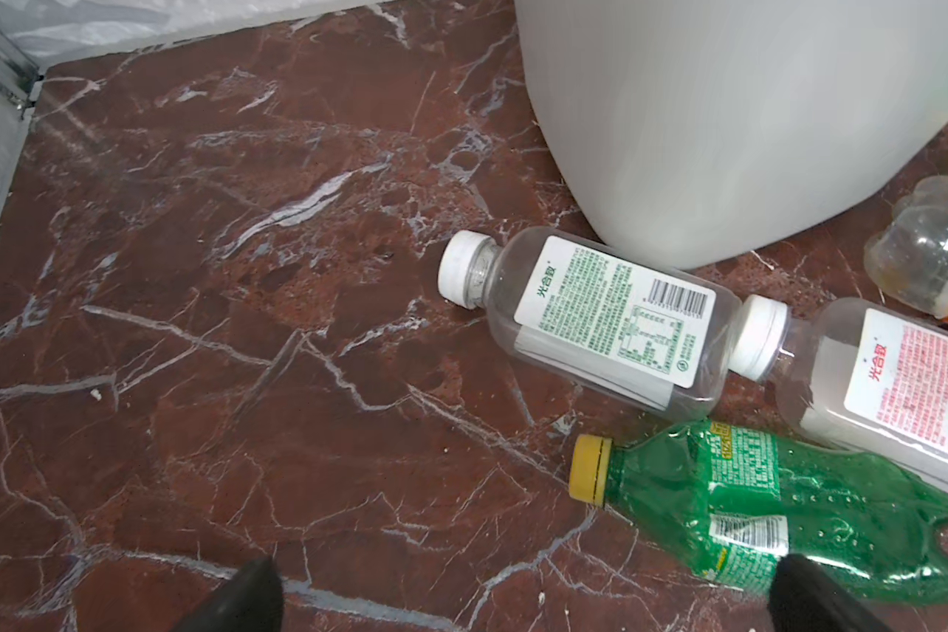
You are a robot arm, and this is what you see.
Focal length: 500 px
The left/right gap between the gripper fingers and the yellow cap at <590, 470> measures 3cm to the right.
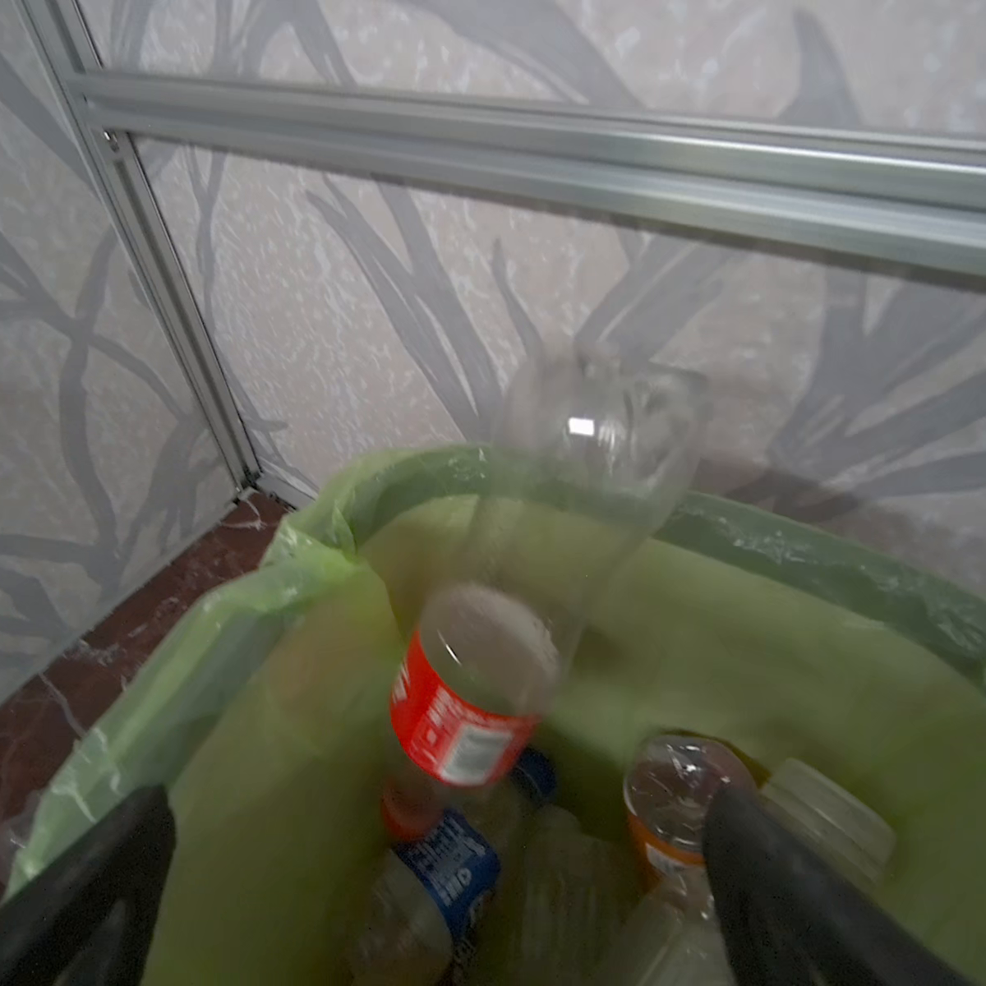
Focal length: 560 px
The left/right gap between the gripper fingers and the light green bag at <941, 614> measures 16cm to the right.
